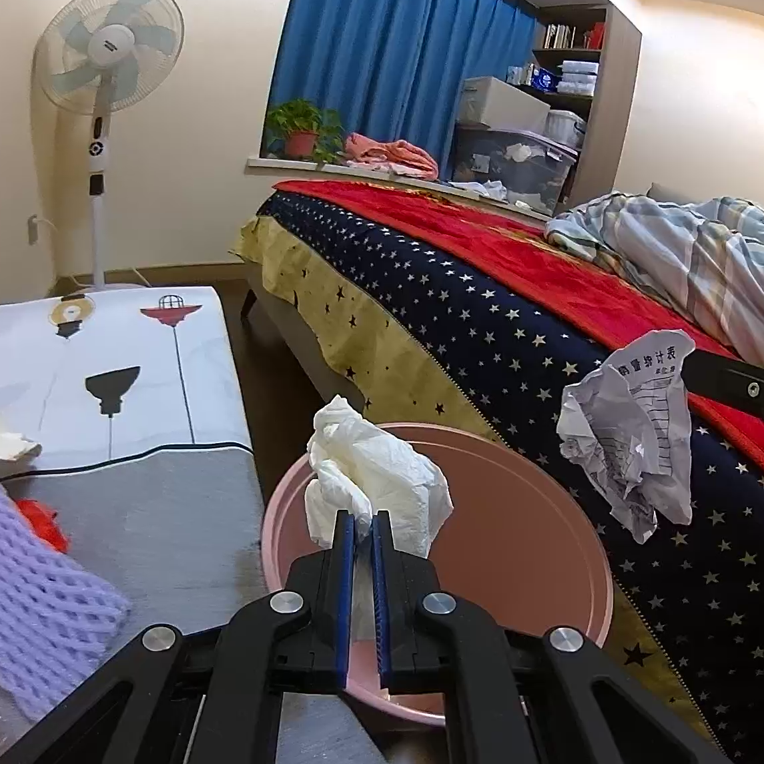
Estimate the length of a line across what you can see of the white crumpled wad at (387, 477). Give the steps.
Real span ≈ 4.8 cm
Endpoints: (312, 470), (447, 483)
Apparent span = √((447 − 312)² + (483 − 470)²) = 136 px
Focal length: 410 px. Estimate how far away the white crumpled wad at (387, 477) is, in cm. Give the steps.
Depth = focal length × real span / apparent span = 410 × 4.8 / 136 = 14.5 cm
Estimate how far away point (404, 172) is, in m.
1.539
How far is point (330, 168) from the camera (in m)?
1.413
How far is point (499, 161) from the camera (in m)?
1.898
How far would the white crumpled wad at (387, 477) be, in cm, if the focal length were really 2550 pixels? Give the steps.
Depth = focal length × real span / apparent span = 2550 × 4.8 / 136 = 90.0 cm
